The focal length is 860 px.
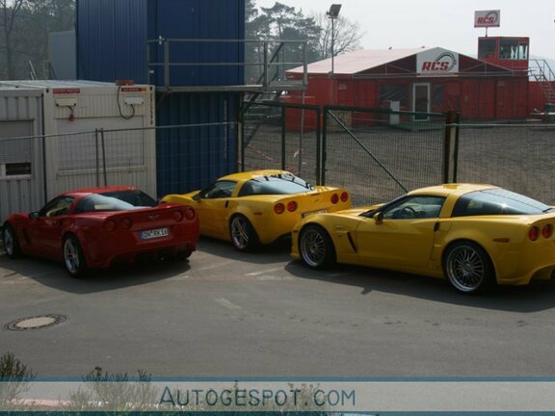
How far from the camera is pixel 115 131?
57.3ft

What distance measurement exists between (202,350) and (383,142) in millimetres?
12623

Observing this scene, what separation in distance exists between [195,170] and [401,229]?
8884 mm

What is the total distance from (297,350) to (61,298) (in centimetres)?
430

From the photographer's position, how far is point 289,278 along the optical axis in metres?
12.1

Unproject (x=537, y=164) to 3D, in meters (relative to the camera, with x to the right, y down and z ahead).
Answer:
(7.39, -1.25, 24.41)

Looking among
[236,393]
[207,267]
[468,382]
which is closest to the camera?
[236,393]

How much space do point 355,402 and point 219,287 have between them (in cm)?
527

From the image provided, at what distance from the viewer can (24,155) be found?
16776 millimetres

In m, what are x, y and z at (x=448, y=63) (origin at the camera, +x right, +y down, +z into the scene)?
(9.43, -7.99, 47.26)

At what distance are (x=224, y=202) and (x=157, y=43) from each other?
18.7 feet

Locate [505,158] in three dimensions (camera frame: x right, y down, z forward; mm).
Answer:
(6509, -1417, 24492)

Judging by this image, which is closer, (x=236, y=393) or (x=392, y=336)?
(x=236, y=393)

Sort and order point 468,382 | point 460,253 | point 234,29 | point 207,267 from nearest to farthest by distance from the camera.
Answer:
point 468,382, point 460,253, point 207,267, point 234,29

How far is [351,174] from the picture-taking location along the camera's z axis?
18.7 meters

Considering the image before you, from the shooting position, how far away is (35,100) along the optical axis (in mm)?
16776

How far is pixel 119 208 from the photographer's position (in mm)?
12779

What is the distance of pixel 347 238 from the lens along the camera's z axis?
39.8 feet

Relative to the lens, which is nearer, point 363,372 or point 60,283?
point 363,372

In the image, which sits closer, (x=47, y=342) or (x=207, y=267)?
(x=47, y=342)

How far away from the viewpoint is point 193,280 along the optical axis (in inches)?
482

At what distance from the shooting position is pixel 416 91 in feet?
154

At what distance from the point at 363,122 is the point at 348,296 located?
26.8 metres
